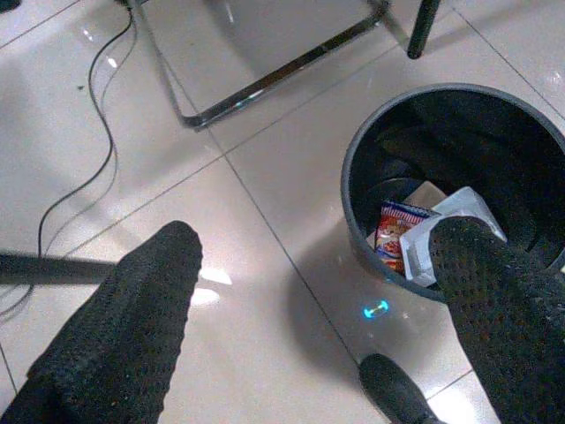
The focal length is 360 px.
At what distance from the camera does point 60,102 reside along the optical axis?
0.830 meters

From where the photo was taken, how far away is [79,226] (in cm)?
75.1

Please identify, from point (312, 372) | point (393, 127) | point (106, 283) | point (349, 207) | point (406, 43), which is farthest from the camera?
point (406, 43)

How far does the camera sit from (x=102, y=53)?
2.779 feet

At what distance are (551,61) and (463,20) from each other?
0.193 metres

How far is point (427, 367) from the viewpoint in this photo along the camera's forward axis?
613 millimetres

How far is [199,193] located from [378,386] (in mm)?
486

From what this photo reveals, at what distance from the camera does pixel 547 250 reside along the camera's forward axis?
0.412m

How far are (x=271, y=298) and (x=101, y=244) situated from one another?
37.1 cm

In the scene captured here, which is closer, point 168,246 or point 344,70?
point 168,246

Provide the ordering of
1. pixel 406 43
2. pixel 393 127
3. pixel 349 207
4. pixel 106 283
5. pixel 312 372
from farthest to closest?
pixel 406 43
pixel 312 372
pixel 393 127
pixel 349 207
pixel 106 283

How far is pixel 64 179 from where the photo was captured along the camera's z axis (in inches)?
30.75

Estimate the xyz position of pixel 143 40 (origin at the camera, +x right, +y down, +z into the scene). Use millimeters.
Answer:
(-339, -406, 842)

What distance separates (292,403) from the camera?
625mm

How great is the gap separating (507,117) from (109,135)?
2.475 feet

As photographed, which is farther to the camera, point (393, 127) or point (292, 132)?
point (292, 132)

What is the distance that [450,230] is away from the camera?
0.094m

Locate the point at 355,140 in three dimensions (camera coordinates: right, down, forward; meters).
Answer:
(0.081, -0.084, 0.425)

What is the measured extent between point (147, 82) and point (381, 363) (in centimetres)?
75.7

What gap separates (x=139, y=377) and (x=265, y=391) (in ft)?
2.097

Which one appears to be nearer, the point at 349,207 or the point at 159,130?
the point at 349,207

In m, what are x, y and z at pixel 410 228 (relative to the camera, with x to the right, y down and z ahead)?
(0.223, 0.030, 0.643)

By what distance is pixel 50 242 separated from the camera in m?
0.749
